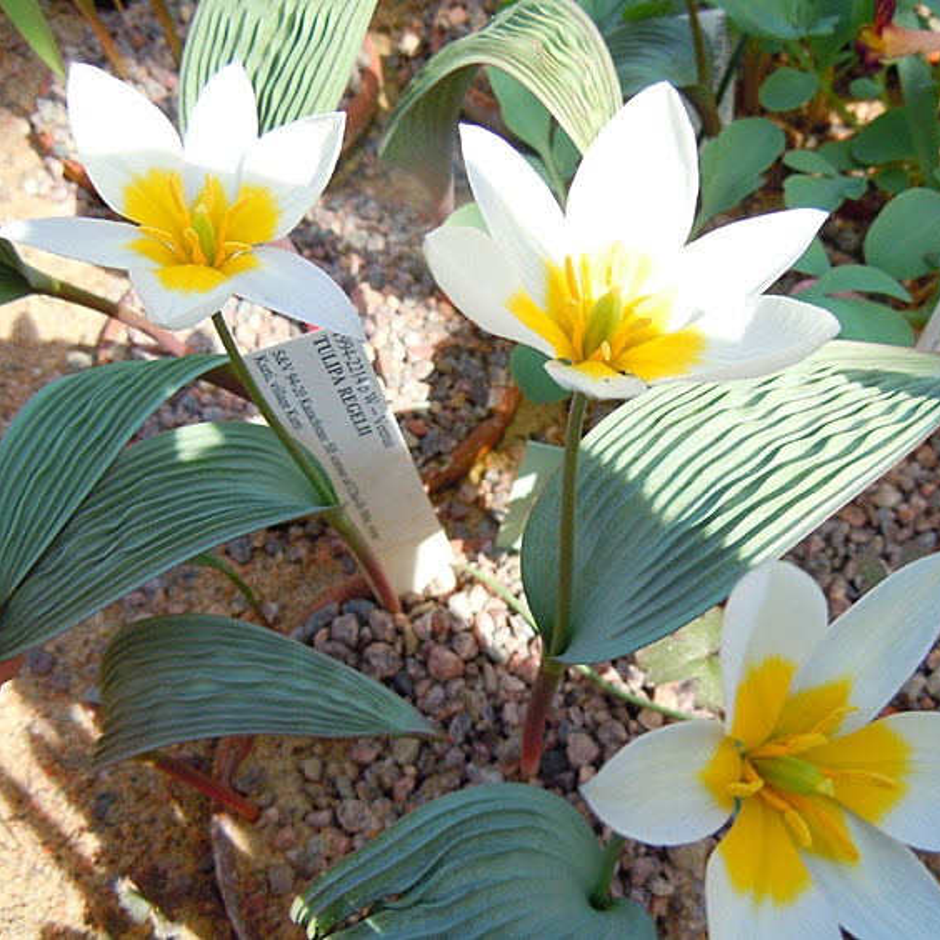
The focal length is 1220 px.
Depth reading at the yellow flower center seen at (799,780)? (Unit: centimeters)
Roughly 18.2 cm

Depth reading at the corrugated tulip leaf seen at (722,485)? (Unit: centimeters)
Roughly 21.2 cm

Depth reading at the thin white label stake seen at (357,450)? (Unit: centimeters)
Roughly 26.2 cm

Depth reading at the white tulip flower seen at (832,767)? (Unit: centimeters)
Roughly 19.1 cm

How much jaw opening does the thin white label stake seen at (357,450) require? (Unit: centimeters)
Roughly 1.8 cm

Ignore everything else; how wide is the yellow flower center seen at (799,780)? (Unit: centimeters)
Roughly 3.5 cm

How far apart are the thin white label stake seen at (357,450) and the white tulip flower seen at (832,767) in real space, point to point? (Unit: centimeters)
Roughly 12.2 cm

